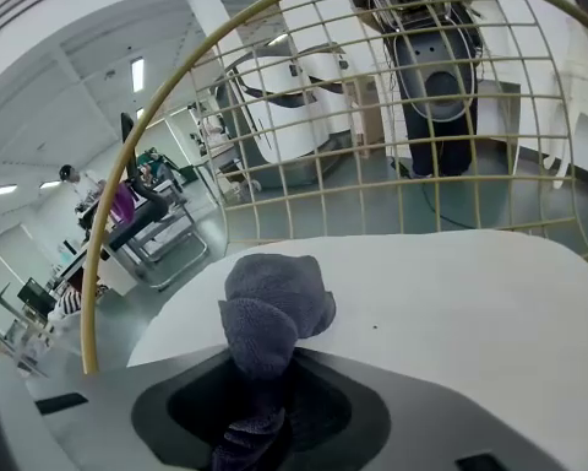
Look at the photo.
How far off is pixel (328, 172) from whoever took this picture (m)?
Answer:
1.51 meters
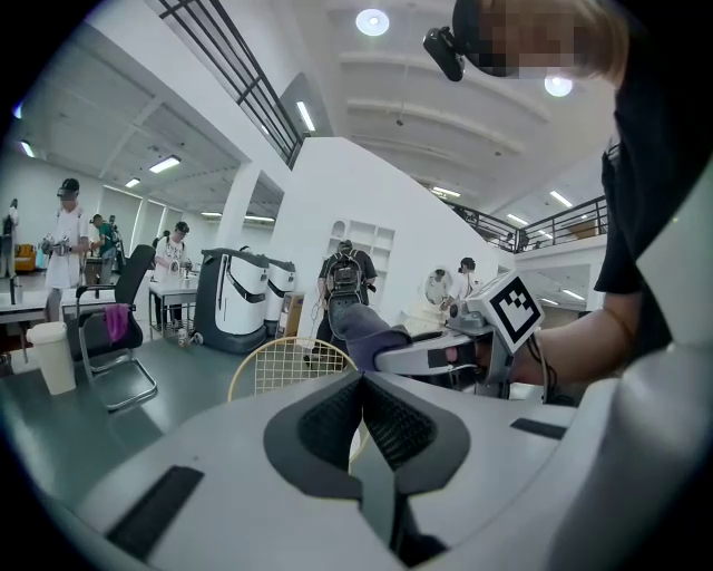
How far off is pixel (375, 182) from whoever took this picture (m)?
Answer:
2.48 meters
